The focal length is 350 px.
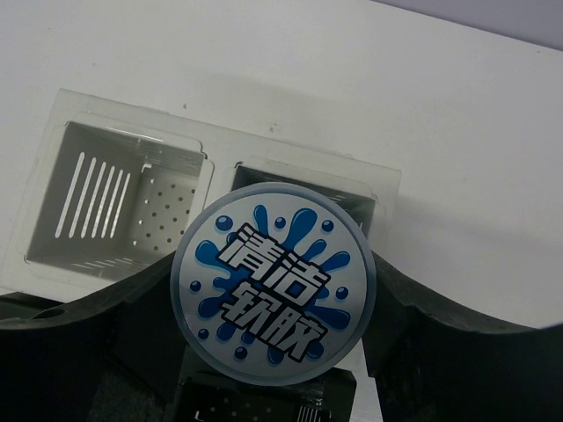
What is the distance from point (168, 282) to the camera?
0.360 ft

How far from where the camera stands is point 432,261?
0.309 metres

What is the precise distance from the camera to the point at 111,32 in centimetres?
31.4

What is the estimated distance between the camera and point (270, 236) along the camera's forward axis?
4.19 inches

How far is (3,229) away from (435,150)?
0.390 metres

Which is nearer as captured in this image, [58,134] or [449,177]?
[58,134]

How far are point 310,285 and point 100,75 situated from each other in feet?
1.004

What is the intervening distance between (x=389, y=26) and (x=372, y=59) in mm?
37

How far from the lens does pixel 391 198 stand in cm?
18.3

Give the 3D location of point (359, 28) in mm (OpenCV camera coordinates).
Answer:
(66, -170, 324)

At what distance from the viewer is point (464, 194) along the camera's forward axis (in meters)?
0.315

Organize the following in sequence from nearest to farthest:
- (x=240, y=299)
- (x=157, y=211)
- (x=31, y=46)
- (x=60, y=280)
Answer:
(x=240, y=299) < (x=60, y=280) < (x=157, y=211) < (x=31, y=46)

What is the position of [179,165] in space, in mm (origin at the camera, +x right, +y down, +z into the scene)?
(-77, -30, 241)

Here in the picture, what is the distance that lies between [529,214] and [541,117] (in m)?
0.094

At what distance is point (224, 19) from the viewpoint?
32.0 centimetres

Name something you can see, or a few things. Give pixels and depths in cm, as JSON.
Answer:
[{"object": "round roll", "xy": [274, 281], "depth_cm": 10.4}]

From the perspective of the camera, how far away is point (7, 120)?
304 millimetres
